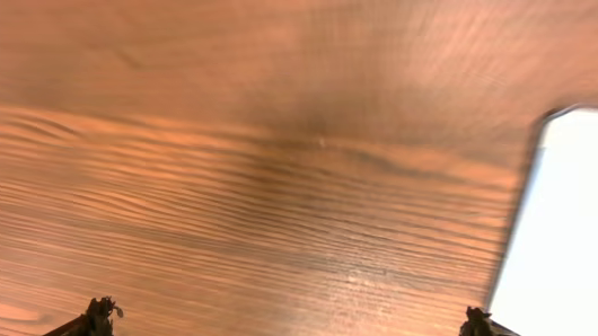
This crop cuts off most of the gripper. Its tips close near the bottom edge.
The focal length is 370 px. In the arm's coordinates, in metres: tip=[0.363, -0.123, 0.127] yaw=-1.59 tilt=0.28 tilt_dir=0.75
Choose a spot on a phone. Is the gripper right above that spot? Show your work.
Phone: at (569, 299)
Spot straight below the gripper: (333, 204)
Offset right in the picture ≈ 0.137 m
Offset up in the picture ≈ -0.047 m
Picture right, in the arm's axes = (cos(yaw), sin(yaw)) = (cos(-1.59), sin(-1.59)) = (-0.019, -1.000)
Picture up, in the arm's axes = (-sin(yaw), cos(yaw)) = (1.000, -0.019)
Move = offset right × picture right + offset up × picture up = 0.137 × (-0.019, -1.000) + (-0.047) × (1.000, -0.019) = (-0.050, -0.136) m
New position = tip + move = (0.363, -0.123) + (-0.050, -0.136) = (0.313, -0.259) m
Distance to move = √((-0.050)² + (-0.136)²) = 0.145 m
Lined up (within 0.02 m)? 0.145 ≥ 0.02, so no
